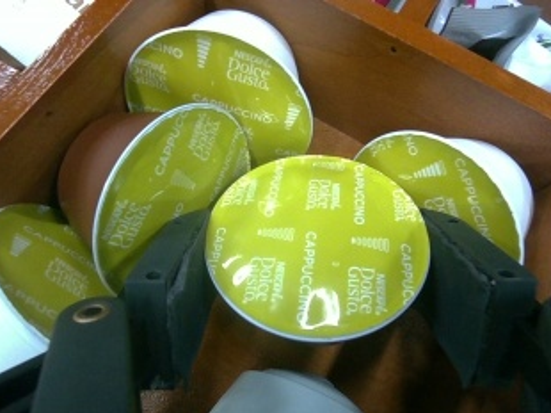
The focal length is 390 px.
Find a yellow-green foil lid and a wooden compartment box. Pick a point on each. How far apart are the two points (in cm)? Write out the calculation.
Yellow-green foil lid: at (192, 66), depth ~ 9.6 cm
Wooden compartment box: at (391, 79), depth ~ 10.8 cm
Difference in the image plane ~ 5.3 cm
Depth difference = 10.8 - 9.6 = 1.2 cm
Distance = sqrt(difference in the image plane**2 + depth difference**2) = sqrt(5.3**2 + 1.2**2) = 5.4 cm
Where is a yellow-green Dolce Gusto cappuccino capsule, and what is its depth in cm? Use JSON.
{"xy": [319, 248], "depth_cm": 7.8}
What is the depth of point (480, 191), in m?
0.088
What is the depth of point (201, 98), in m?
0.102
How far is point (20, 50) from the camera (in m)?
0.093
